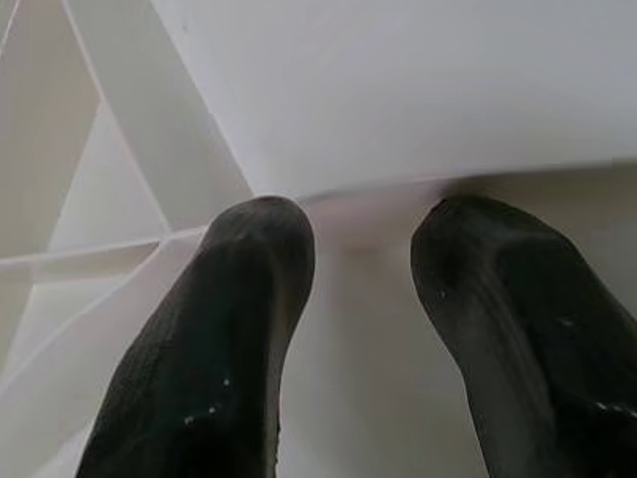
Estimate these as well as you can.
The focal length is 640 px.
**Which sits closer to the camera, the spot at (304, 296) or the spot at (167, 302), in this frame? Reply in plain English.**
Going with the spot at (167, 302).

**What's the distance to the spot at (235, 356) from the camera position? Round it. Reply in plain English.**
Roughly 6 cm.

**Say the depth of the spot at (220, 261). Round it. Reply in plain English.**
It's about 7 cm away.

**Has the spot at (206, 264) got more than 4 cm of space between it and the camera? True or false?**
true

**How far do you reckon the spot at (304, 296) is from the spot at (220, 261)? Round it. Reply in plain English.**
~2 cm

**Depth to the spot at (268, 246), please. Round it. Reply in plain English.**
Its depth is about 8 cm.

